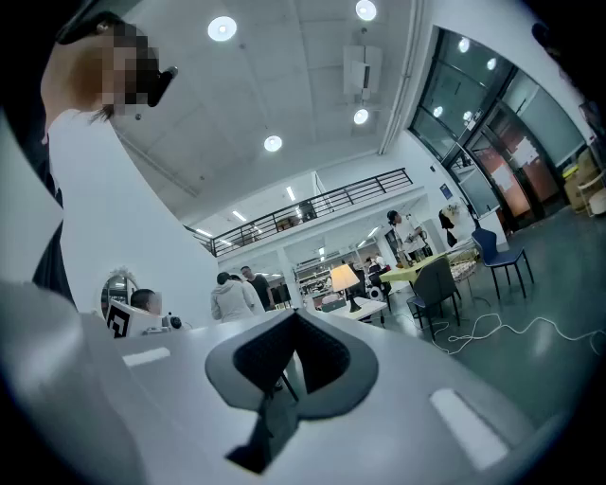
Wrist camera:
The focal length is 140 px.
[request] Is pixel [212, 232] at a shallower depth than pixel [242, 149]? Yes or no?
[reply] No
[request] In this picture, how far from the camera is pixel [318, 120] (cm)? Digits only.
[reply] 415
[request] Say the depth of pixel [338, 145]. Report lengths in cm. Digits only.
[reply] 500
